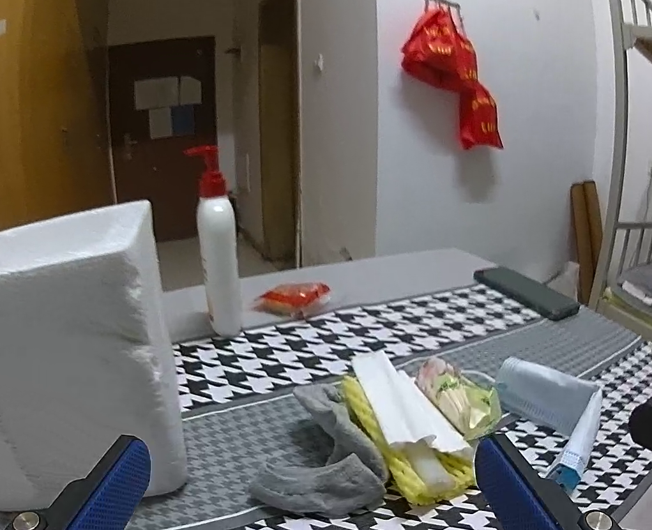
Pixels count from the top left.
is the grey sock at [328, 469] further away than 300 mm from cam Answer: no
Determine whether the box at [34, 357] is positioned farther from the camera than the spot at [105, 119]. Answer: no
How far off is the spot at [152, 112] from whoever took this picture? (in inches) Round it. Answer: Looks like 131 in.
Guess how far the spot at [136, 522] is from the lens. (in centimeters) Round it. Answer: I'd estimate 18 cm.
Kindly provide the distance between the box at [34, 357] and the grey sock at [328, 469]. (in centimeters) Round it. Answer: Around 18 cm.
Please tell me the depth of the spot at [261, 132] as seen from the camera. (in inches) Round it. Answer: Roughly 109 in.
